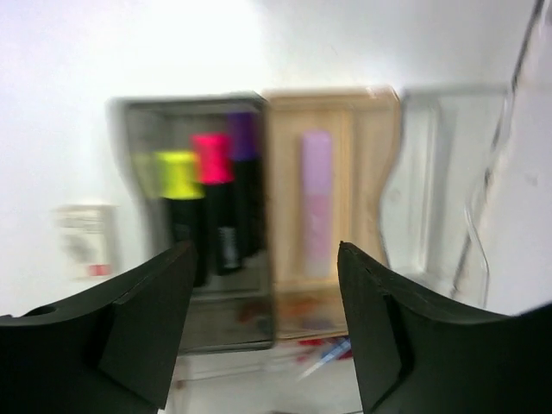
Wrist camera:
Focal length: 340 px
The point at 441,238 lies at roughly 30.1 cm from the camera.
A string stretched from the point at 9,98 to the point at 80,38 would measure 6.3 cm.
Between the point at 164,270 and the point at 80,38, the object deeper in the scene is the point at 80,38.
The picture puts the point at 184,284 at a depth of 13.2 cm.
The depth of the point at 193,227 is 24.8 cm.
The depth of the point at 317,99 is 24.6 cm.
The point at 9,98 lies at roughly 22.6 cm from the camera.
